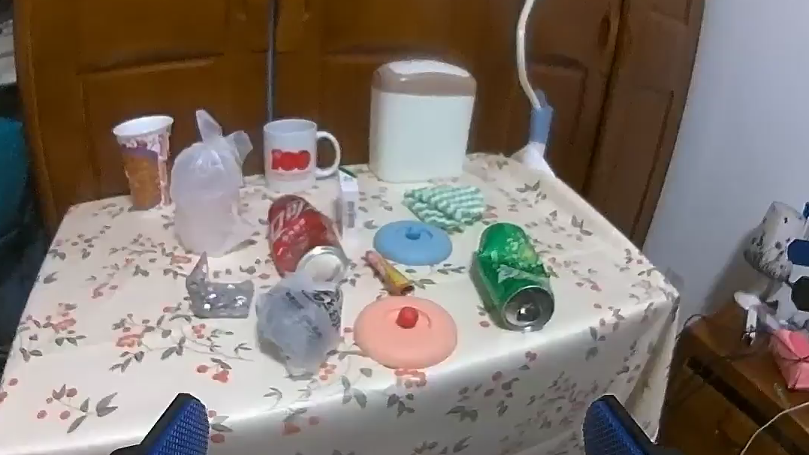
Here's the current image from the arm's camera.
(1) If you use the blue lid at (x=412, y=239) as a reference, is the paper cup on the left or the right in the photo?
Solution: left
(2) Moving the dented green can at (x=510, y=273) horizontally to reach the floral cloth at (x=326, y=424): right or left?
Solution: left
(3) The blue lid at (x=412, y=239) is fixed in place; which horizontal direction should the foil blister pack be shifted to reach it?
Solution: right
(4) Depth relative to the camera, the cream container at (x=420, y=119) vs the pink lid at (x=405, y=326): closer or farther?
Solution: farther
